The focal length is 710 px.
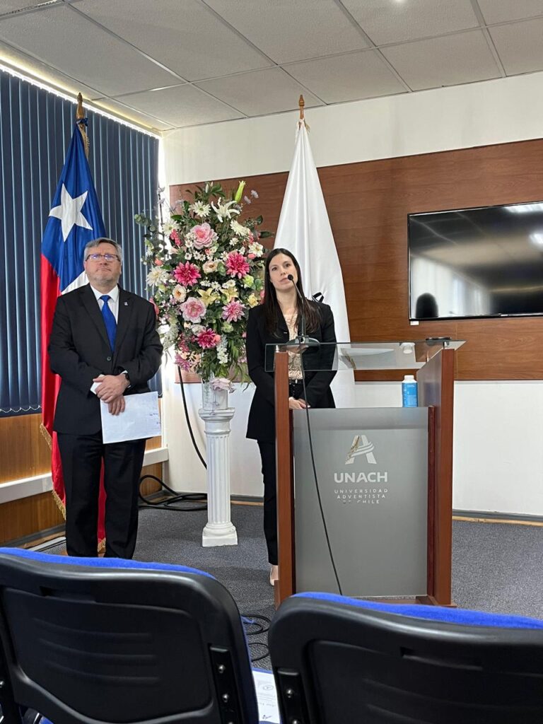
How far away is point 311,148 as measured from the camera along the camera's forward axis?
521cm

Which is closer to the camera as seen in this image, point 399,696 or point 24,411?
point 399,696

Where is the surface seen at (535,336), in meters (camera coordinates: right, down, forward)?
(1.73, -0.17, 4.62)

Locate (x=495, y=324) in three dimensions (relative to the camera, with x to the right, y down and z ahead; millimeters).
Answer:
(1501, -253, 4727)

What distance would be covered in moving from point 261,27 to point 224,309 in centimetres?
156

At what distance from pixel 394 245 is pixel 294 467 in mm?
2887

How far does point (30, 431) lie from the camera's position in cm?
431

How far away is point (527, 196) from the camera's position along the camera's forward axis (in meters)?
4.65

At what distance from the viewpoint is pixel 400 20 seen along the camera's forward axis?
12.5ft

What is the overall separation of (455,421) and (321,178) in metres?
2.01

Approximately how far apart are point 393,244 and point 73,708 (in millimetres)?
4333

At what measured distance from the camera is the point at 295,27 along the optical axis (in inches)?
153

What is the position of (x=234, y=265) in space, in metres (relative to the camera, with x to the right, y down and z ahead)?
(-0.20, -0.53, 3.86)

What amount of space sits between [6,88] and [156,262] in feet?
4.57

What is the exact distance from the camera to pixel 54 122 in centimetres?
454

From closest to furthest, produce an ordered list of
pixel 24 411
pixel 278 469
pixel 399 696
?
pixel 399 696
pixel 278 469
pixel 24 411

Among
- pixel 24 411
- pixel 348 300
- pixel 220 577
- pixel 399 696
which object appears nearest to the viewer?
pixel 399 696

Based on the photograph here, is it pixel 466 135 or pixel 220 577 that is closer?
pixel 220 577

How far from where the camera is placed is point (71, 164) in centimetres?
422

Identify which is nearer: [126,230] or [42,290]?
[42,290]

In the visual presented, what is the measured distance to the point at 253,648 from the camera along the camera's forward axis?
8.79 ft

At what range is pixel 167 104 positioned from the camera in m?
5.09

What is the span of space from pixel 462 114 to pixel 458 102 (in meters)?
0.09
